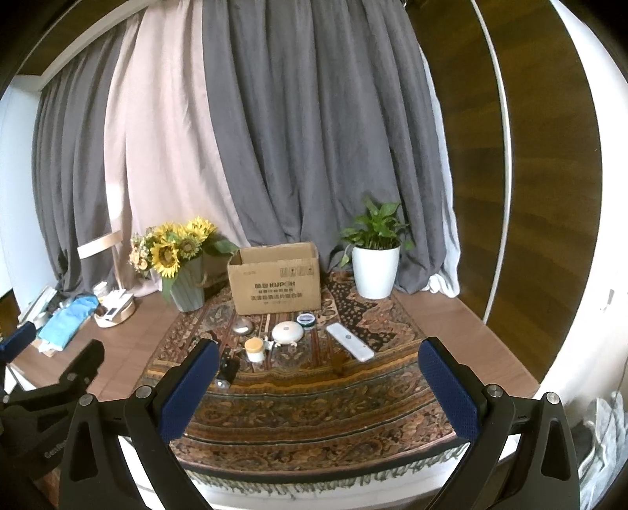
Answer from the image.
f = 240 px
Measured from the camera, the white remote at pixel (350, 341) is 498 millimetres away.
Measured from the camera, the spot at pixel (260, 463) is 256 millimetres away.
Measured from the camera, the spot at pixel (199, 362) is 87 millimetres away.
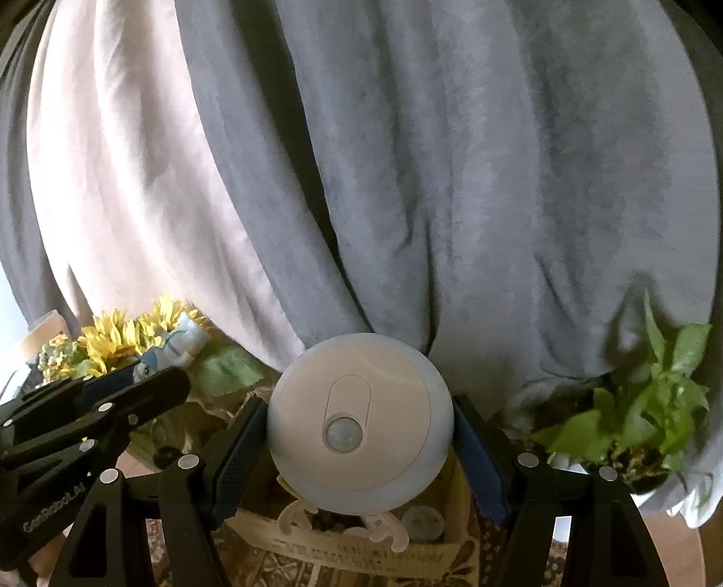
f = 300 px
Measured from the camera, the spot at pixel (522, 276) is 221 millimetres away.
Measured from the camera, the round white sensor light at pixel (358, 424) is 87 millimetres away.
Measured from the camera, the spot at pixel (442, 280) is 283 millimetres away.
